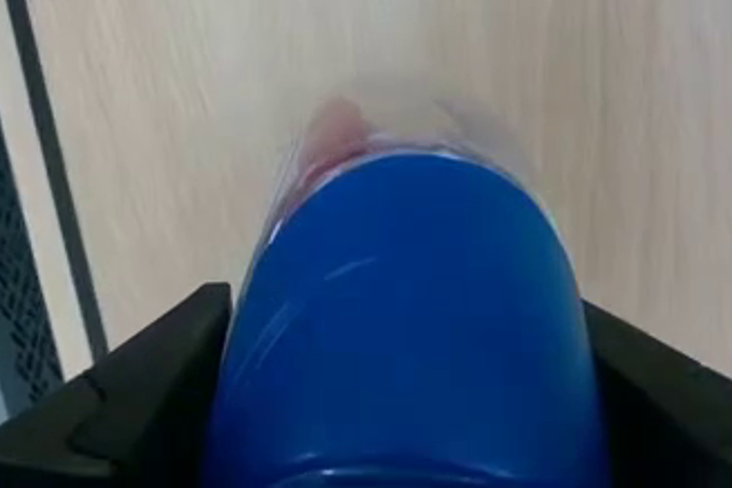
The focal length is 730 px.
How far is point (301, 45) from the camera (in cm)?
16.3
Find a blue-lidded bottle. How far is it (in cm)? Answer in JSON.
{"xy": [399, 366], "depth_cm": 6.9}
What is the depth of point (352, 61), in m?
0.161
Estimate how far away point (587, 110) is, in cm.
15.1
